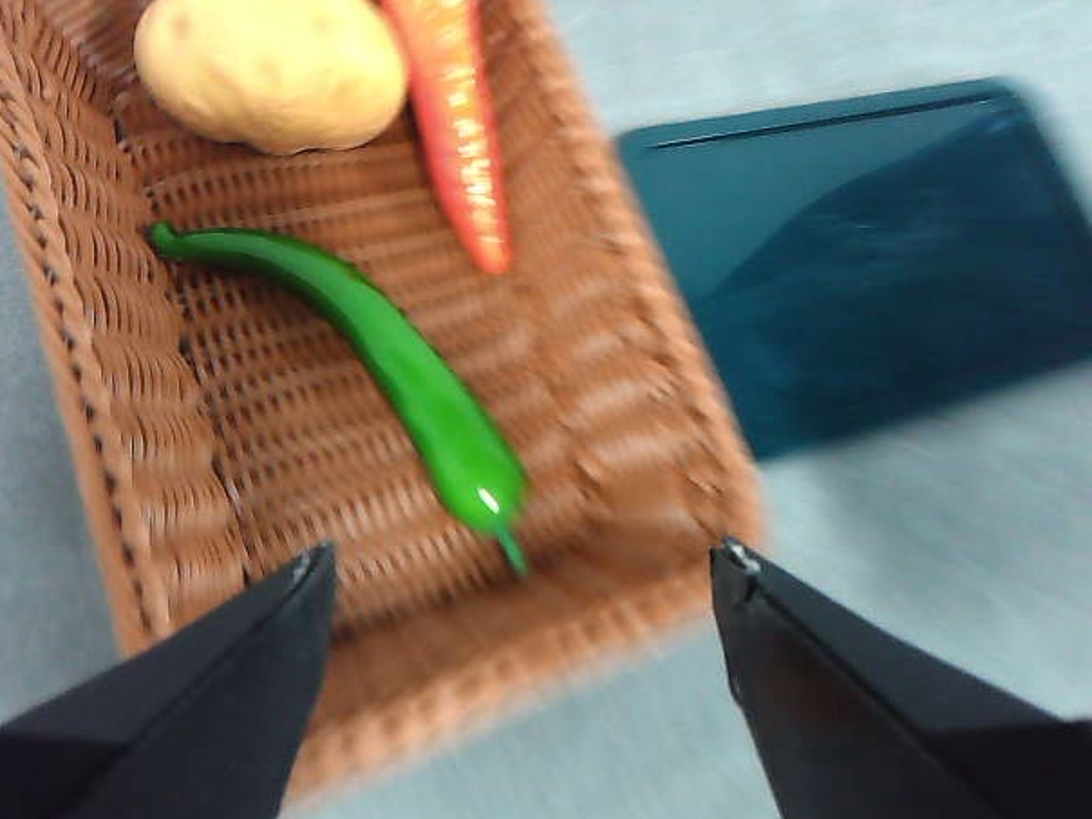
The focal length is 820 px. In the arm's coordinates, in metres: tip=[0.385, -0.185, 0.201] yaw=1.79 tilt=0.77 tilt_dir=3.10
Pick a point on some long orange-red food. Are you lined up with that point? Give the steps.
Long orange-red food: pixel (452, 102)
Where the gripper would land if it went straight down: (423, 646)
Gap right in the image ≈ 0.002 m
Gap up in the image ≈ 0.197 m
Image right, in the arm's axes = (cos(yaw), sin(yaw)) = (cos(1.79), sin(1.79)) = (-0.217, 0.976)
Image up, in the arm's axes = (-sin(yaw), cos(yaw)) = (-0.976, -0.217)
Move = gap right · image right + gap up · image up = 0.002 · (-0.217, 0.976) + 0.197 · (-0.976, -0.217) = (-0.193, -0.041) m
Target = tip + move = (0.385, -0.185) + (-0.193, -0.041) = (0.192, -0.226) m
Distance to move = √((-0.193)² + (-0.041)²) = 0.197 m
Lined up (within 0.02 m)? 0.197 ≥ 0.02, so no
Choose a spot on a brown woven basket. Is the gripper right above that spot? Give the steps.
Brown woven basket: pixel (660, 492)
Where the gripper would land if it went straight down: (423, 646)
Gap right in the image ≈ 0.083 m
Gap up in the image ≈ 0.053 m
Image right, in the arm's axes = (cos(yaw), sin(yaw)) = (cos(1.79), sin(1.79)) = (-0.217, 0.976)
Image up, in the arm's axes = (-sin(yaw), cos(yaw)) = (-0.976, -0.217)
Move = gap right · image right + gap up · image up = 0.083 · (-0.217, 0.976) + 0.053 · (-0.976, -0.217) = (-0.070, 0.070) m
Target = tip + move = (0.385, -0.185) + (-0.070, 0.070) = (0.315, -0.115) m
Distance to move = √((-0.070)² + 0.070²) = 0.099 m
Lined up (within 0.02 m)? 0.099 ≥ 0.02, so no
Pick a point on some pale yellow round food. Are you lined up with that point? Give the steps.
Pale yellow round food: pixel (270, 55)
Where the gripper would land if it went straight down: (423, 646)
Gap right in the image ≈ -0.063 m
Gap up in the image ≈ 0.191 m
Image right, in the arm's axes = (cos(yaw), sin(yaw)) = (cos(1.79), sin(1.79)) = (-0.217, 0.976)
Image up, in the arm's axes = (-sin(yaw), cos(yaw)) = (-0.976, -0.217)
Move = gap right · image right + gap up · image up = -0.063 · (-0.217, 0.976) + 0.191 · (-0.976, -0.217) = (-0.173, -0.103) m
Target = tip + move = (0.385, -0.185) + (-0.173, -0.103) = (0.212, -0.288) m
Distance to move = √((-0.173)² + (-0.103)²) = 0.201 m
Lined up (within 0.02 m)? 0.201 ≥ 0.02, so no
